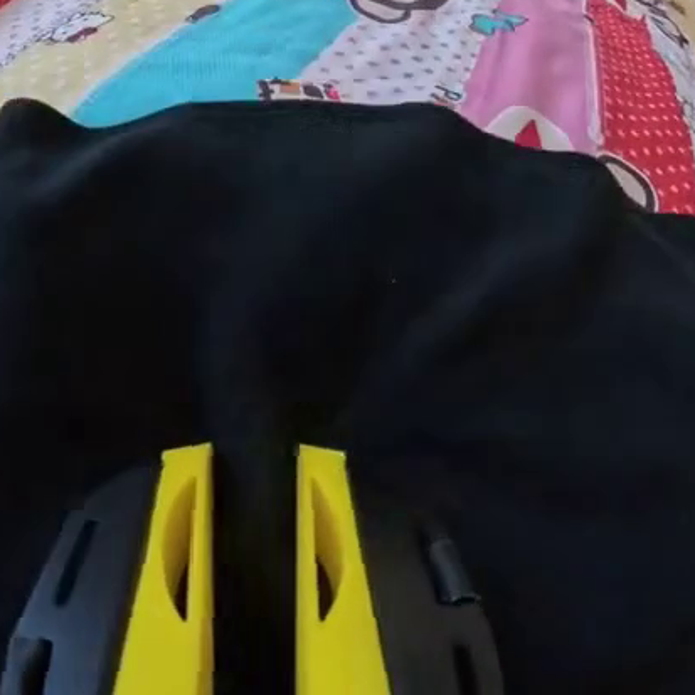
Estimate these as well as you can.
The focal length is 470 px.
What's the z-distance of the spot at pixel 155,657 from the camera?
It's 5.6 centimetres away.

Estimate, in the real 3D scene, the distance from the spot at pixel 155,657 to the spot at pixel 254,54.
Estimated: 43.4 centimetres.

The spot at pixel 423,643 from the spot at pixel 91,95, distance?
Straight line: 39.3 centimetres.

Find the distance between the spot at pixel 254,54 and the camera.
Estimated at 36.8 centimetres.

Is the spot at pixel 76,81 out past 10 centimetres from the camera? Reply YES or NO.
YES

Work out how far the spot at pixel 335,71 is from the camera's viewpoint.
Depth: 38.4 centimetres.

